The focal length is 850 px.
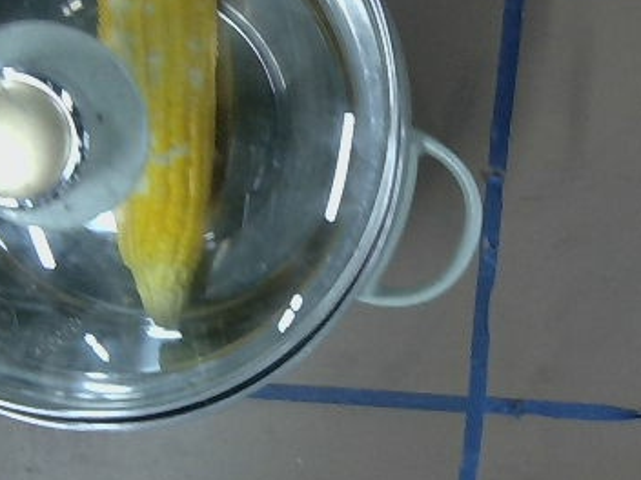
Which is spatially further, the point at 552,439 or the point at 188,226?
the point at 552,439

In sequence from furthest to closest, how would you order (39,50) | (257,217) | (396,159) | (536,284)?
(536,284) > (257,217) > (396,159) > (39,50)

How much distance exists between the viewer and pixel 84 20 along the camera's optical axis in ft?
1.315

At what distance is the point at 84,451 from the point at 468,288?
0.785 ft

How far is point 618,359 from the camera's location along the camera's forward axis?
0.459 meters

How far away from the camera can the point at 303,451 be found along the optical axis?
1.588 feet

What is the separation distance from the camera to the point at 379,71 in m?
0.314

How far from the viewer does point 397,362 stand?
0.469 m

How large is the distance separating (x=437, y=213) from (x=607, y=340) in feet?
0.385

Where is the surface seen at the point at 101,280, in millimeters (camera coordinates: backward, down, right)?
(-419, 20, -107)

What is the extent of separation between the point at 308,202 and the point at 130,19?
0.374 ft

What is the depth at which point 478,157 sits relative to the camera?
444mm

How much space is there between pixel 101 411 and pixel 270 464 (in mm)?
160

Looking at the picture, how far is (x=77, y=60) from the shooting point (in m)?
0.278

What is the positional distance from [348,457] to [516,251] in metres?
0.151

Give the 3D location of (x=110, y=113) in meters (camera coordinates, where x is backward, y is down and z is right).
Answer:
(-0.277, -0.041, -0.068)

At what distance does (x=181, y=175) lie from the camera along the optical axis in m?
0.367

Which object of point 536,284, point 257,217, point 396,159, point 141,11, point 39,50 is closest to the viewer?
point 39,50

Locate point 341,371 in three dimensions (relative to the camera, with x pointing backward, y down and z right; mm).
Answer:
(-473, 74, 12)

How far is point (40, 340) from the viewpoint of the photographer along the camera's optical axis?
15.04 inches

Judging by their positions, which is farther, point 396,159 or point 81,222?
point 396,159

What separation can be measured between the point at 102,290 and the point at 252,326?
101 mm

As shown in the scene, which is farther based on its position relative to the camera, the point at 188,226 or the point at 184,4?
the point at 188,226
